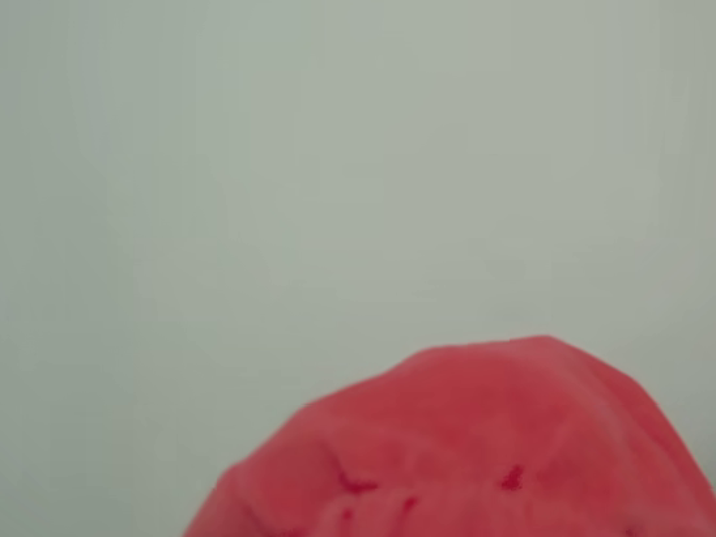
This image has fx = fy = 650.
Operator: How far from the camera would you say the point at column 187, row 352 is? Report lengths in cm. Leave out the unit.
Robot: 70.1
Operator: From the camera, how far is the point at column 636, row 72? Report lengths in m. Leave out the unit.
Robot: 0.595
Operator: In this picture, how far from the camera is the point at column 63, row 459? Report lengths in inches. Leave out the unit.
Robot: 29.2
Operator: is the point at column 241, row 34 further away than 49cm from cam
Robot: Yes.
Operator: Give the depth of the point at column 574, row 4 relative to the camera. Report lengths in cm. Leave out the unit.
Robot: 59.4
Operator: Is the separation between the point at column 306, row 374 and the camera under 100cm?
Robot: Yes.
